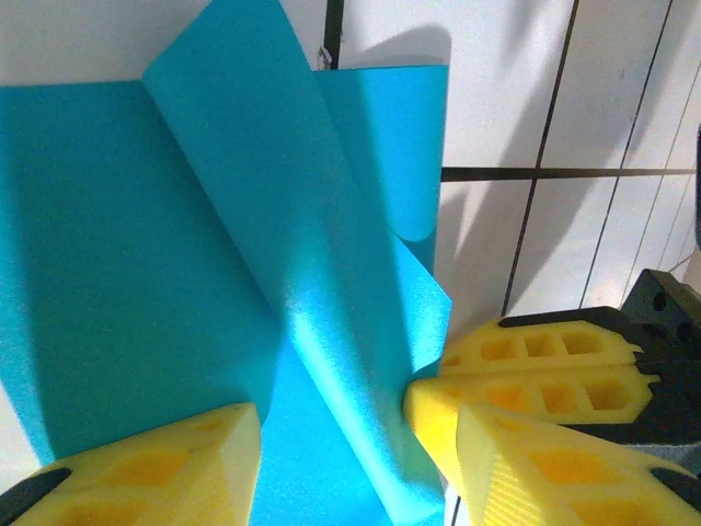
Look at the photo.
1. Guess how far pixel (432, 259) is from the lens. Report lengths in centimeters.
11.6 centimeters
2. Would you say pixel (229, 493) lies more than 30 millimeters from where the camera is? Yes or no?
yes
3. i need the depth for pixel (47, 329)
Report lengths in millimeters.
61 millimeters
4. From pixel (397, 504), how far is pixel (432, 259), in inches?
3.1 inches
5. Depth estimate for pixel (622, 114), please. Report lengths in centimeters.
19.8 centimeters
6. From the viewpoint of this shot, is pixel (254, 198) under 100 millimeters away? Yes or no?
yes
